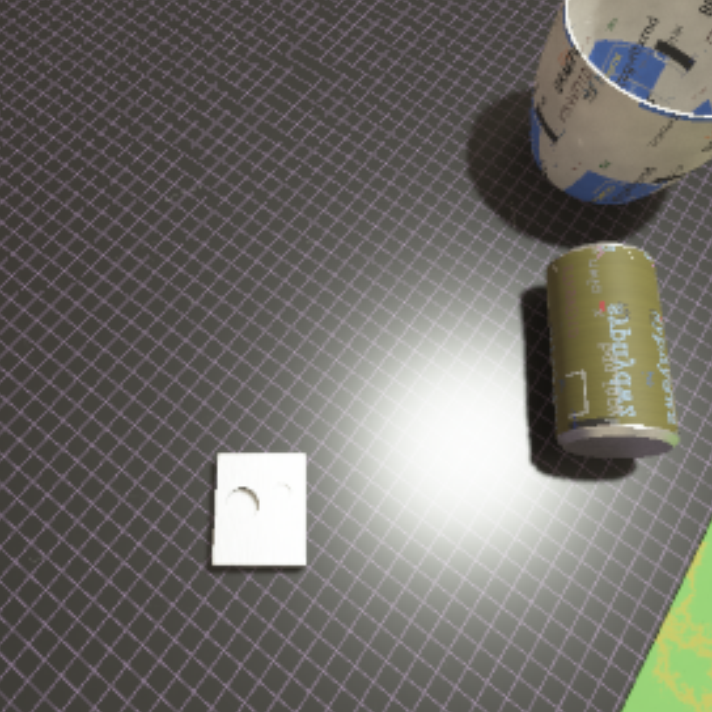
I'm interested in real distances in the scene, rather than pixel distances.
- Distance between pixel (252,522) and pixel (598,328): 0.232 meters
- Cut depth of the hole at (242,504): 0.009 meters
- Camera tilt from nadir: 20°
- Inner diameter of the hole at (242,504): 0.020 meters
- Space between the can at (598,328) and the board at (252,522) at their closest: 0.151 meters
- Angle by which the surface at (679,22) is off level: 85°
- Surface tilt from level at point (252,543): 0°
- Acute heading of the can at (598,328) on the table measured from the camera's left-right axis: 87°
